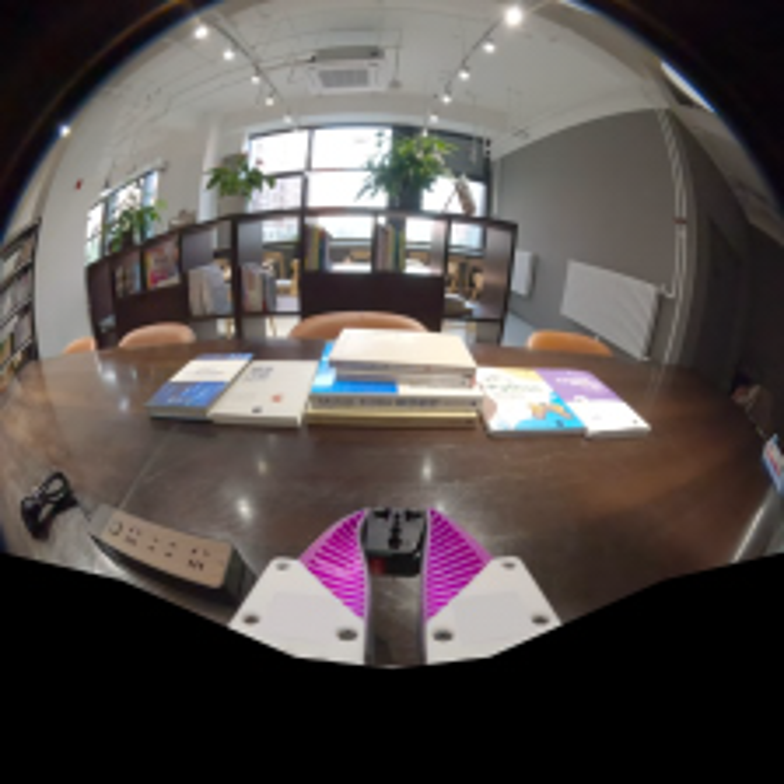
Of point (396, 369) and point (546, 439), point (396, 369) is higher.
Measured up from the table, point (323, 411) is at 22 mm.
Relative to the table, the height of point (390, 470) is 0 mm.
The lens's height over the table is 277 mm.
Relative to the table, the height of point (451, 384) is 55 mm.
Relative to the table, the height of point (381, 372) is 67 mm.
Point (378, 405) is 28 mm above the table.
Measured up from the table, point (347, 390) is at 51 mm.
